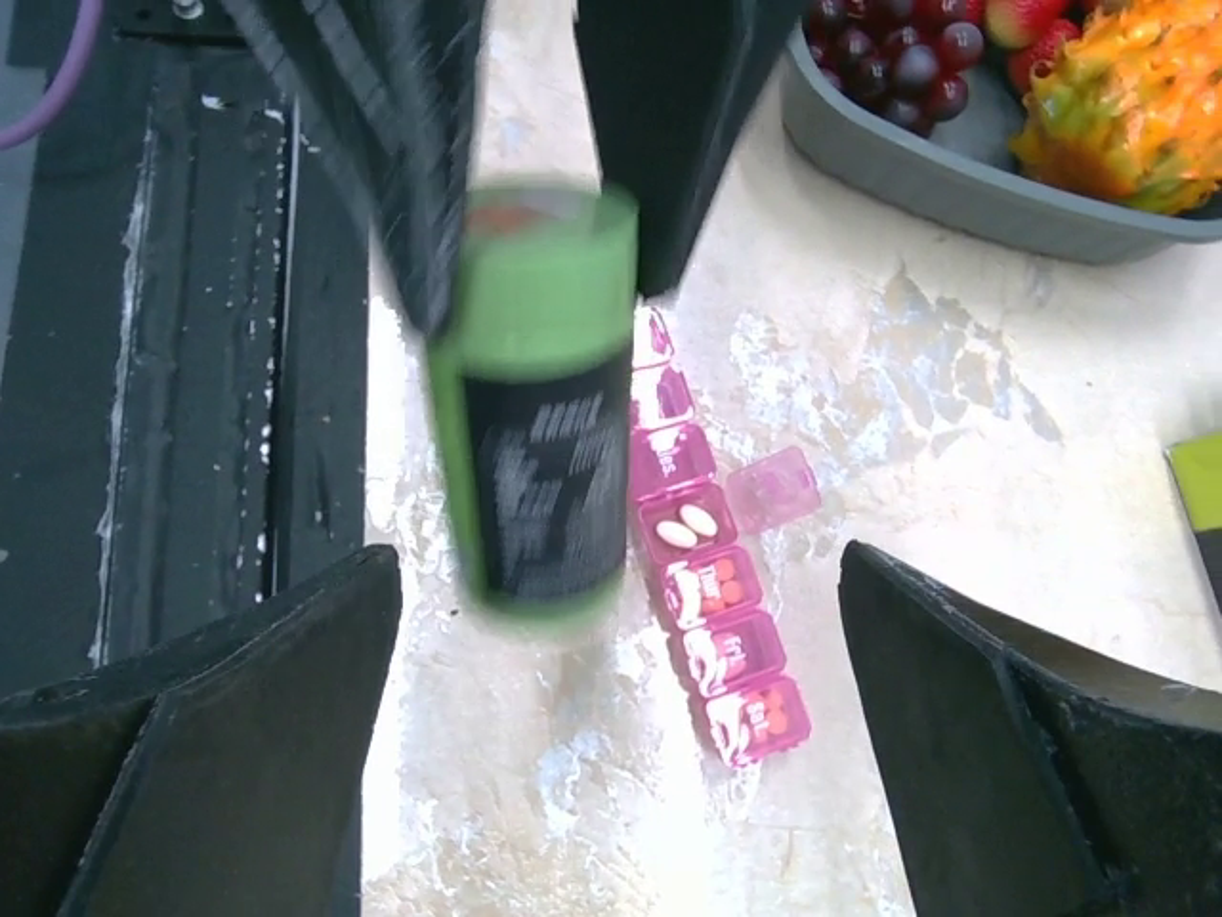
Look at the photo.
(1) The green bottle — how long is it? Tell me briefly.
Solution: The physical length of the green bottle comes to roughly 4.0in.
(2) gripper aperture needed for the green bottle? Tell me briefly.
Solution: The green bottle measures 1.7in across.
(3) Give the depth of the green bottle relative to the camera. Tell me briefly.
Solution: The green bottle appears at a camera distance of 5.8in.
